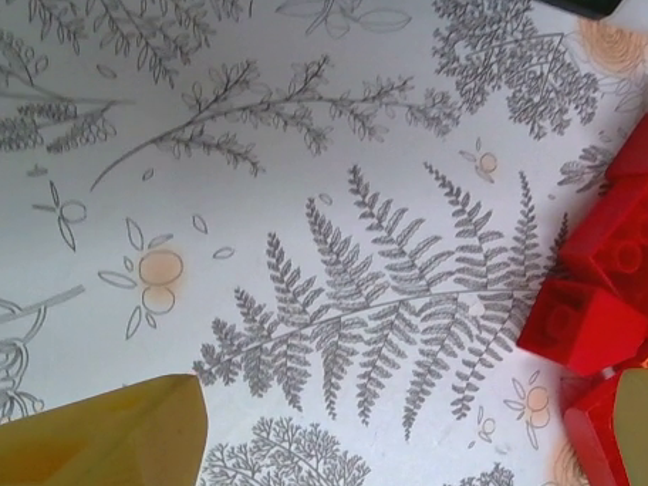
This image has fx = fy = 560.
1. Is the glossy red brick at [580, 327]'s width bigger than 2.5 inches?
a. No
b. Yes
a
